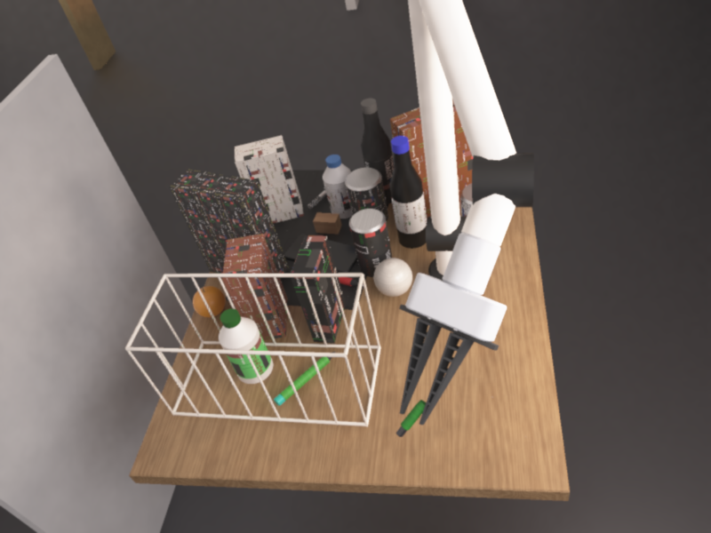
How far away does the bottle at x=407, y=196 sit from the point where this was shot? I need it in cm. 109.3 centimeters.
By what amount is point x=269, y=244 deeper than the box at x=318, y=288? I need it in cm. 17.0 centimeters.
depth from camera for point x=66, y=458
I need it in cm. 121.5 centimeters.
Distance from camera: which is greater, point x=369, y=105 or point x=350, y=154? Point x=350, y=154.
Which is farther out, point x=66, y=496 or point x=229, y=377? Point x=66, y=496.
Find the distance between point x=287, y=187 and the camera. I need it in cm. 125.8 centimeters.
